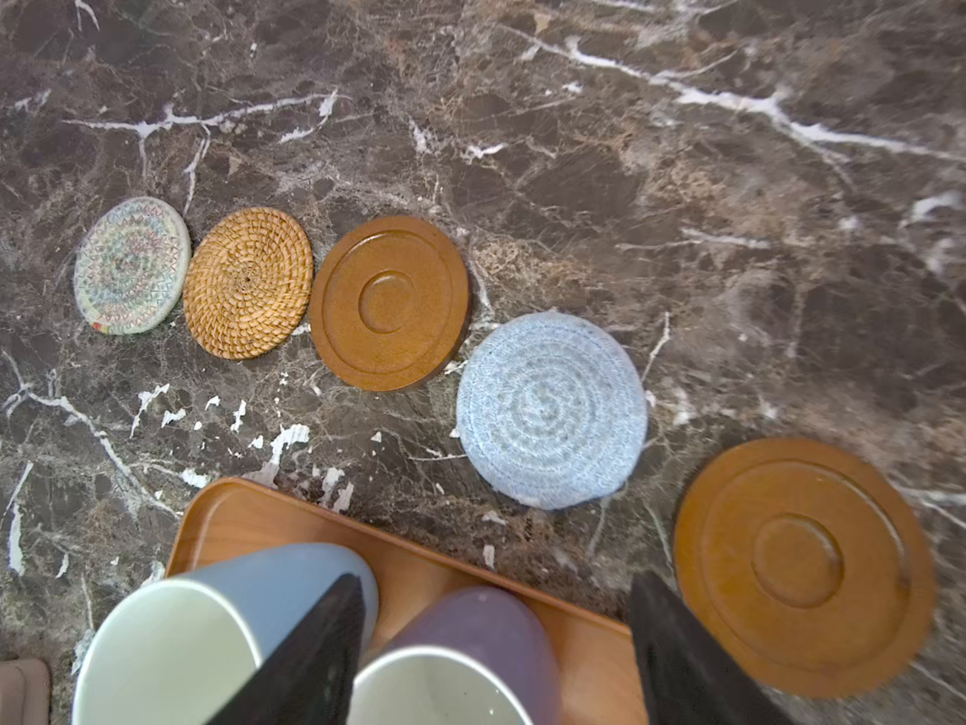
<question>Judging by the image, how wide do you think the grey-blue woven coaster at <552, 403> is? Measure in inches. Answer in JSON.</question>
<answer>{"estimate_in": 4}</answer>
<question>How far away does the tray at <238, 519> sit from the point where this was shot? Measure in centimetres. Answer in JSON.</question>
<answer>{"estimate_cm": 26}</answer>
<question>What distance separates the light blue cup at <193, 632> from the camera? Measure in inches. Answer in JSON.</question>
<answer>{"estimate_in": 7}</answer>
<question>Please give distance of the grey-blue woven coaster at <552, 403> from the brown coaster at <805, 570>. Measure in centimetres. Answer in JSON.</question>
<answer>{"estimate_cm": 14}</answer>
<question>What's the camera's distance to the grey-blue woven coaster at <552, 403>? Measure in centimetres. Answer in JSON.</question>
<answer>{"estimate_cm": 23}</answer>
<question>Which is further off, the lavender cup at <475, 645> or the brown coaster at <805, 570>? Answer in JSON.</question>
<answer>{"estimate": "brown coaster"}</answer>
